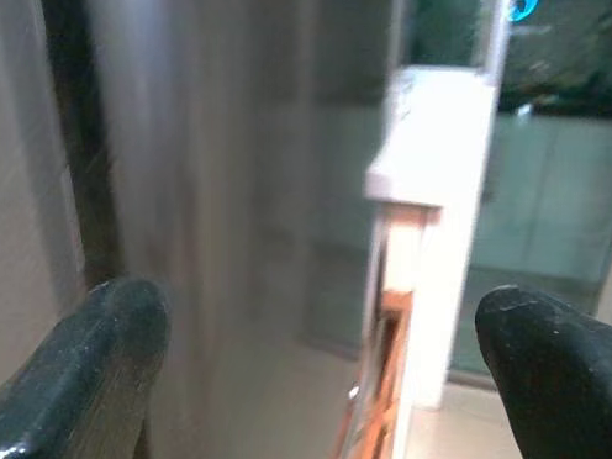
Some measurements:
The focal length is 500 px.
greater camera distance (the spot at [147, 357], the spot at [61, 389]): the spot at [147, 357]
camera depth of the spot at [599, 353]: 7.1 centimetres
camera-nearest of the spot at [428, 169] and the spot at [111, 360]: the spot at [111, 360]
depth of the spot at [41, 369]: 6.5 centimetres
estimated 3D distance, the spot at [61, 389] to the spot at [147, 357]: 2.7 centimetres
